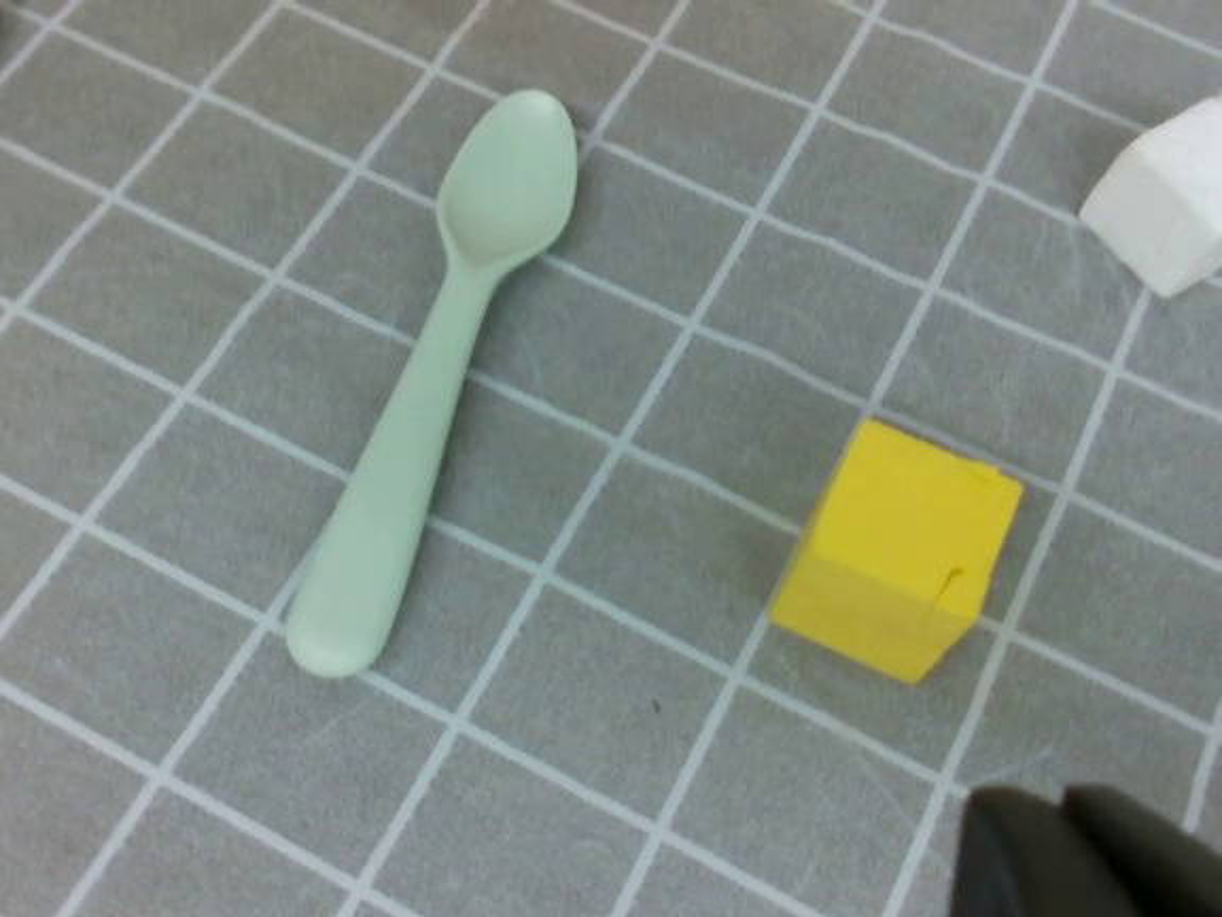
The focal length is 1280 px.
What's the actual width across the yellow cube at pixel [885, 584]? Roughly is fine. Probably around 4 centimeters.
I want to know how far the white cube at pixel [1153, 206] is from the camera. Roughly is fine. 32 centimeters from the camera.
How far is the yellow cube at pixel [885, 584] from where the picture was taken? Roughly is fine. 25 centimeters from the camera.
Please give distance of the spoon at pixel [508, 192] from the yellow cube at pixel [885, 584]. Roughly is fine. Roughly 14 centimeters in a straight line.
